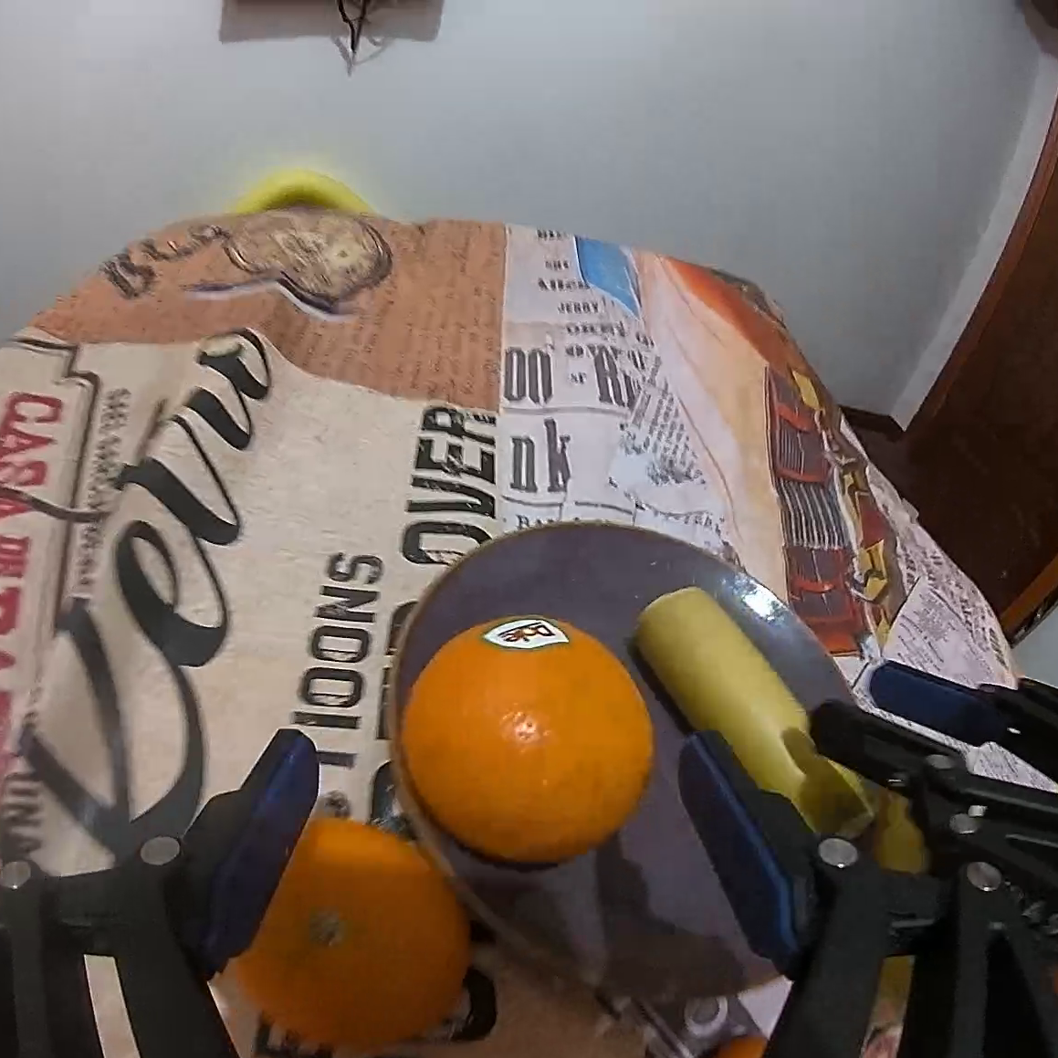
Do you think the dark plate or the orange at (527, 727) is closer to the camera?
the orange
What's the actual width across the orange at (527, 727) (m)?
~0.064 m
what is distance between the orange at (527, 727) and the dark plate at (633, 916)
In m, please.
~0.078 m
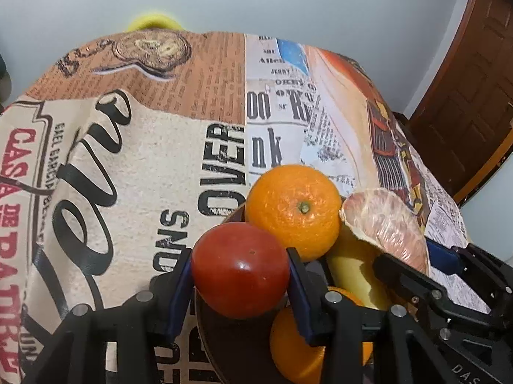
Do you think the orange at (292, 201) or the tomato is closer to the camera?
the tomato
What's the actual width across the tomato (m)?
~0.043 m
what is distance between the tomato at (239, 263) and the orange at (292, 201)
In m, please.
~0.056 m
